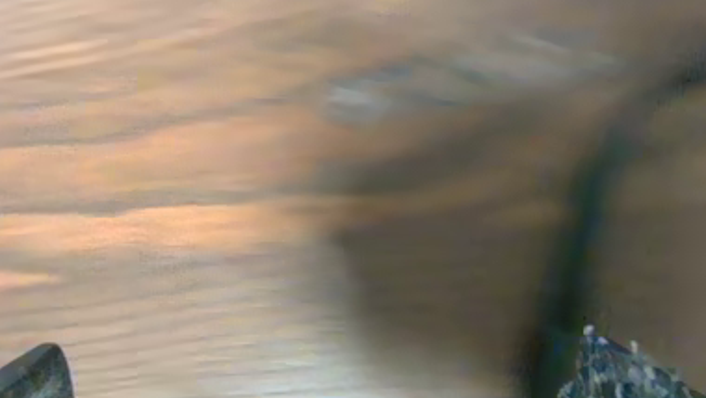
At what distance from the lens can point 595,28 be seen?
17.3cm

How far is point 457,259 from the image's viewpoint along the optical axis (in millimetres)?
166

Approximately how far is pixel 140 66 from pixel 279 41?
0.051 m

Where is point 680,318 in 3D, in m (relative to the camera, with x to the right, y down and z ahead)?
(0.079, 0.029, 0.151)

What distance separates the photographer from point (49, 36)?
216 mm

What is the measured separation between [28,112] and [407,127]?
0.138m

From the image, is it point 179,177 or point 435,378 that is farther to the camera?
point 179,177

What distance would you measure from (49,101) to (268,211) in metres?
0.097

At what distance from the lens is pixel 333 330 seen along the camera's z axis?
169 millimetres

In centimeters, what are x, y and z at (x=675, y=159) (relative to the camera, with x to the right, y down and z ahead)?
(8.3, -1.0, 16.0)

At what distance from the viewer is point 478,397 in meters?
0.157

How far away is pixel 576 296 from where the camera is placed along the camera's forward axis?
0.517 feet

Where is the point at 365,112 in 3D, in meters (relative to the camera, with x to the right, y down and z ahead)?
(0.003, -0.026, 0.182)

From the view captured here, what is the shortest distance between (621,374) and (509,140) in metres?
0.090

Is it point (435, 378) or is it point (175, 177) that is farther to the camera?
point (175, 177)

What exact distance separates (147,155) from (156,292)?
0.046 m

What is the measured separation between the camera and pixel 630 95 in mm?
166

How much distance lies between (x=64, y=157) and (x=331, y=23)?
103mm

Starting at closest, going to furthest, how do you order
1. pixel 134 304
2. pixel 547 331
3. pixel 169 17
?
pixel 547 331 < pixel 134 304 < pixel 169 17

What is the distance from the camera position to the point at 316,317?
17.0cm

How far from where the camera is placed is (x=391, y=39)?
185mm

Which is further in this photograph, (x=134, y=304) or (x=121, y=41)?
(x=121, y=41)

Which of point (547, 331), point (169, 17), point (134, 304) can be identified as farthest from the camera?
point (169, 17)
